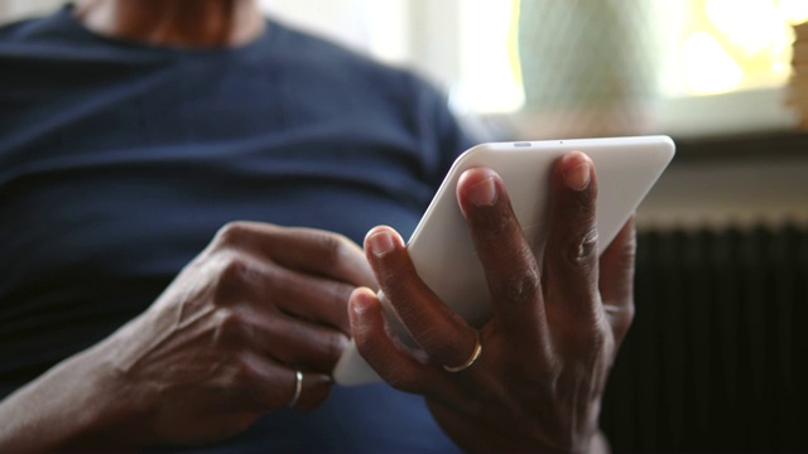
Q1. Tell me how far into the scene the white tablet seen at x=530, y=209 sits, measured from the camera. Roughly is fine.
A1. 53 cm

